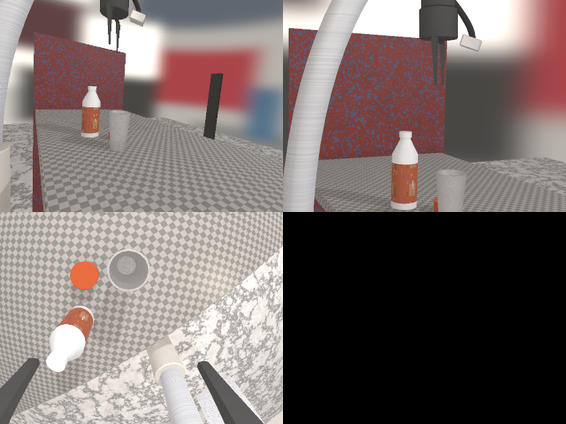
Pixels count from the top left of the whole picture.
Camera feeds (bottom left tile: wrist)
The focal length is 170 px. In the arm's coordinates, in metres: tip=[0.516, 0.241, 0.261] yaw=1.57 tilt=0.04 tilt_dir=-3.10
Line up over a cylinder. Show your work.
Cylinder: at (84, 275)
Where the gripper would land: (120, 280)
Offset right in the picture ≈ -0.073 m
Offset up in the picture ≈ 0.015 m
Picture right, in the arm's axes = (cos(yaw), sin(yaw)) = (cos(1.57), sin(1.57)) = (0.001, 1.000)
Picture up, in the arm's axes = (-sin(yaw), cos(yaw)) = (-1.000, 0.001)
Move = offset right · picture right + offset up · picture up = -0.073 · (0.001, 1.000) + 0.015 · (-1.000, 0.001) = (-0.015, -0.073) m
Goal = tip + move = (0.516, 0.241) + (-0.015, -0.073) = (0.501, 0.168) m
Distance to move = √((-0.015)² + (-0.073)²) = 0.075 m
Lined up before the move (within 0.02 m)? 0.075 ≥ 0.02, so no
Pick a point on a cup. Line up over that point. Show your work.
Cup: at (128, 269)
Where the gripper would land: (120, 280)
Offset right in the picture ≈ 0.017 m
Offset up in the picture ≈ 0.025 m
Picture right, in the arm's axes = (cos(yaw), sin(yaw)) = (cos(1.57), sin(1.57)) = (0.001, 1.000)
Picture up, in the arm's axes = (-sin(yaw), cos(yaw)) = (-1.000, 0.001)
Move = offset right · picture right + offset up · picture up = 0.017 · (0.001, 1.000) + 0.025 · (-1.000, 0.001) = (-0.025, 0.017) m
Goal = tip + move = (0.516, 0.241) + (-0.025, 0.017) = (0.491, 0.258) m
Distance to move = √((-0.025)² + 0.017²) = 0.030 m
Lined up before the move (within 0.02 m)? 0.030 ≥ 0.02, so no
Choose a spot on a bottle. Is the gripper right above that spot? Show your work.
Bottle: at (69, 337)
Where the gripper would land: (120, 280)
Offset right in the picture ≈ -0.079 m
Offset up in the picture ≈ -0.069 m
Picture right, in the arm's axes = (cos(yaw), sin(yaw)) = (cos(1.57), sin(1.57)) = (0.001, 1.000)
Picture up, in the arm's axes = (-sin(yaw), cos(yaw)) = (-1.000, 0.001)
Move = offset right · picture right + offset up · picture up = -0.079 · (0.001, 1.000) + (-0.069) · (-1.000, 0.001) = (0.069, -0.079) m
Goal = tip + move = (0.516, 0.241) + (0.069, -0.079) = (0.585, 0.162) m
Distance to move = √(0.069² + (-0.079)²) = 0.105 m
Lined up (within 0.02 m)? 0.105 ≥ 0.02, so no
